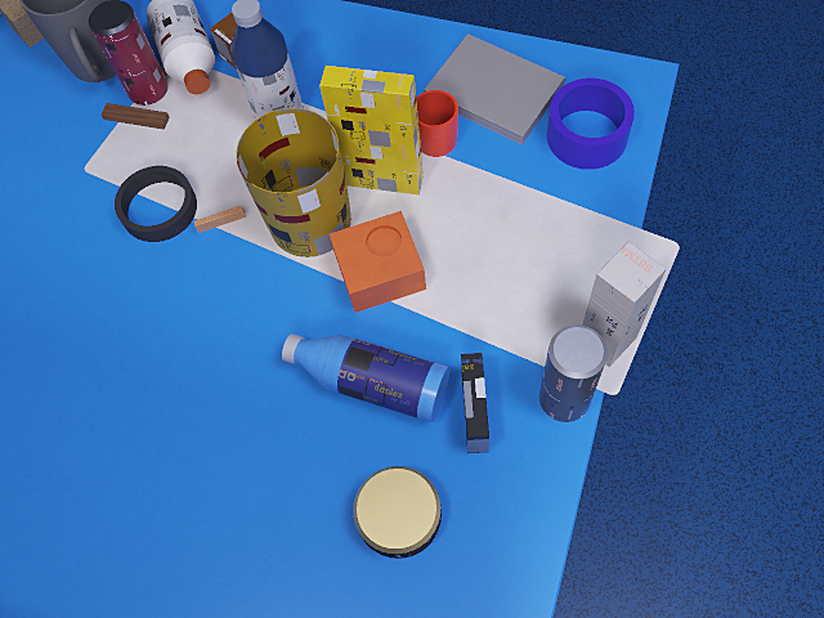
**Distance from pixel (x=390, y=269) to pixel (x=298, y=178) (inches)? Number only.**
7

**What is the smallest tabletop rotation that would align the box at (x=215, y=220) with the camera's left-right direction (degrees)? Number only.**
20

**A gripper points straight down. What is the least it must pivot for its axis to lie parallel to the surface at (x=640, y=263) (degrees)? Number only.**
90

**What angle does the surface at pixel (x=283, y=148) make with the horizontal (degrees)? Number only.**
88

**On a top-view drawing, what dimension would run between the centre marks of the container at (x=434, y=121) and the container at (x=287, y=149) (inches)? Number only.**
7

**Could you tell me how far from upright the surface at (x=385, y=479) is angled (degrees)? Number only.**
89

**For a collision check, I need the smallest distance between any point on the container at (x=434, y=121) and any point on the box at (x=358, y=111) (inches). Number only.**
1

